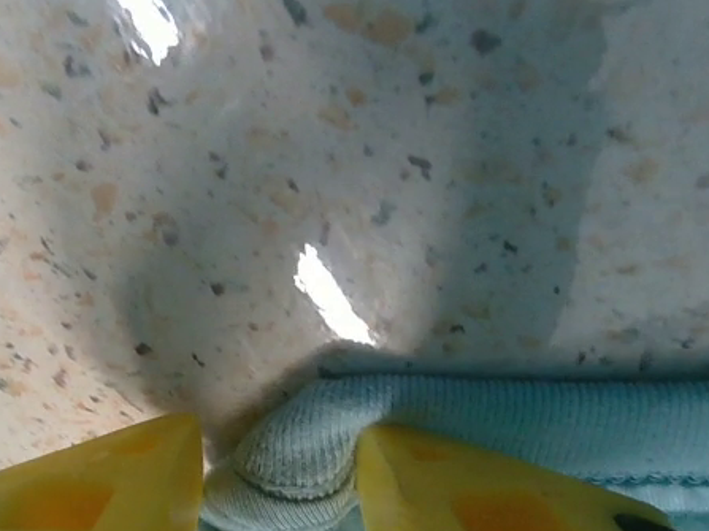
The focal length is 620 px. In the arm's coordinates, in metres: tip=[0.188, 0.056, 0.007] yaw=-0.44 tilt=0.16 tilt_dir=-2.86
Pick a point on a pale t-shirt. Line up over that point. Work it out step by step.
Pale t-shirt: pixel (291, 452)
Spot straight below the gripper: (282, 447)
Gap right in the image ~ 0.001 m
Gap up in the image ~ 0.006 m
Image right, in the arm's axes = (cos(yaw), sin(yaw)) = (cos(-0.44), sin(-0.44)) = (0.905, -0.426)
Image up, in the arm's axes = (-sin(yaw), cos(yaw)) = (0.426, 0.905)
Move = gap right * image right + gap up * image up = 0.001 * (0.905, -0.426) + 0.006 * (0.426, 0.905) = (0.003, 0.005) m
New position = tip + move = (0.188, 0.056) + (0.003, 0.005) = (0.191, 0.061) m
Distance to move = sqrt(0.003**2 + 0.005**2) = 0.006 m
Lined up already (within 0.02 m)? 0.006 < 0.02, so yes
